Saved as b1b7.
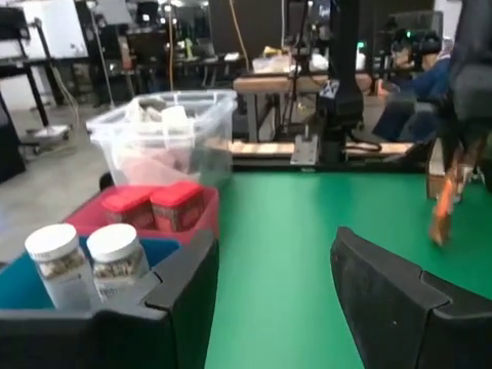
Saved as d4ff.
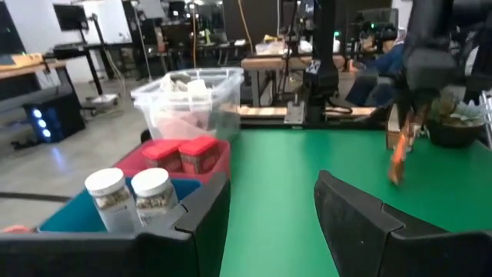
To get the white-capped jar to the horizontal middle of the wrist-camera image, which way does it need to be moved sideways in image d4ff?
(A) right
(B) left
(A) right
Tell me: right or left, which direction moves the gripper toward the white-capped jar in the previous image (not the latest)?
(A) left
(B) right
(A) left
